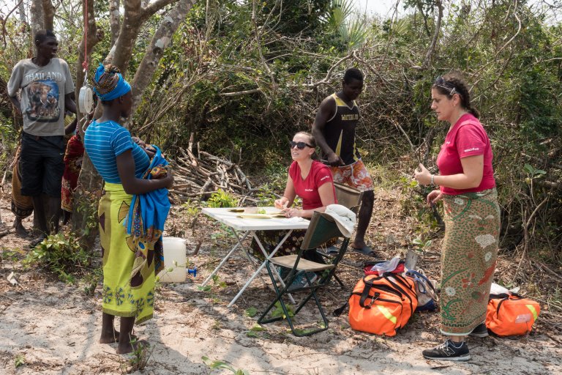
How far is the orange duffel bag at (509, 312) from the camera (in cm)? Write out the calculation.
Endpoints: (486, 314), (539, 314)
Actual span: about 37.1 cm
Span in the image = 539 - 486 = 53 px
Focal length: about 590 px
Distance = focal length * actual span / span in the image = 590 * 37.1 / 53 = 413.0 cm
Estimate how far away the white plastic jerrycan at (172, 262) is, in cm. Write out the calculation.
Endpoints: (176, 237), (172, 283)
Actual span: about 38.5 cm
Span in the image = sqrt((176 - 172)^2 + (283 - 237)^2) = 46 px
Distance = focal length * actual span / span in the image = 590 * 38.5 / 46 = 493.8 cm
